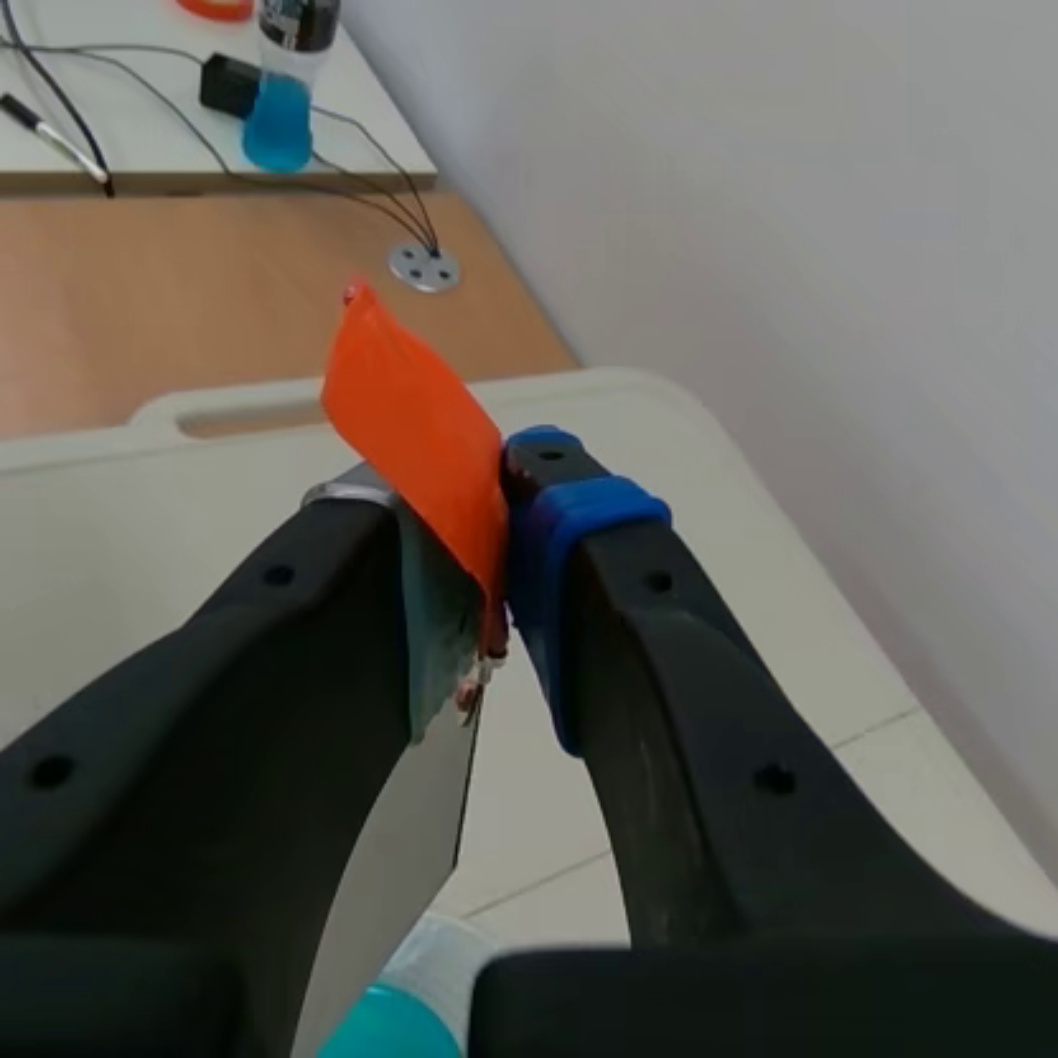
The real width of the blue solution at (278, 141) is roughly 6.2 centimetres.
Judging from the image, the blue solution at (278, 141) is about 9.2 centimetres long.
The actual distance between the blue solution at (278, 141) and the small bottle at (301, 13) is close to 14.2 centimetres.
